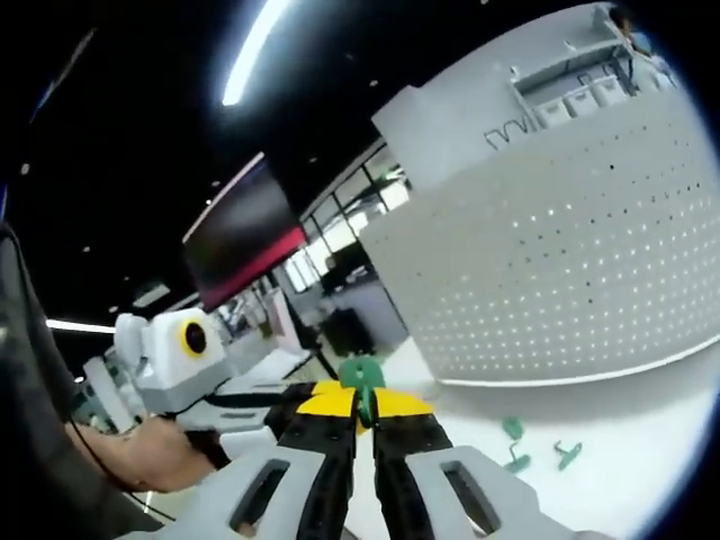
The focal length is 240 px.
Could you check if the point at (317, 231) is closer to the camera than 3 metres? Write 1 for yes and 0 for no.
Answer: 0
What's the z-distance of the plate at pixel (563, 270) from the camera? Tell me briefly.
Answer: Around 0.22 metres.
In this image, which is closer: the point at (249, 322) or the point at (532, 188)? Answer in a sentence.
Answer: The point at (532, 188) is closer.
Which one is farther, camera-wise: the point at (444, 401) or the point at (357, 264)? Tell me briefly.
Answer: the point at (357, 264)
distance the point at (249, 322) and the plate at pixel (563, 270)
Tell me briefly.
Answer: roughly 4.83 metres
At what distance from the camera does the point at (244, 352) appear? Answer in a sentence.
Answer: It's about 3.81 metres away.
How far back from the lens is the point at (434, 108)? Tell me briefly.
Answer: Estimated at 2.19 metres.
distance from the point at (532, 188) to the point at (317, 231)? Tell me briefly.
Answer: Roughly 5.41 metres.
